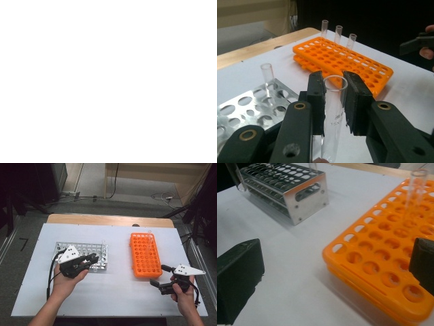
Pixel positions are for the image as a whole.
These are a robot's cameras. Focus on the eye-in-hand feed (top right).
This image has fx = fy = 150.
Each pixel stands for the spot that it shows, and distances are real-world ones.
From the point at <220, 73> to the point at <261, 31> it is 1991 millimeters.
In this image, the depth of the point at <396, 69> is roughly 471 millimeters.
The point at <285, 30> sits 1841 millimeters from the camera.
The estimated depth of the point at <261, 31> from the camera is 2076 millimeters.
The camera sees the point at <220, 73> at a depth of 340 millimeters.
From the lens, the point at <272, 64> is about 399 millimeters away.
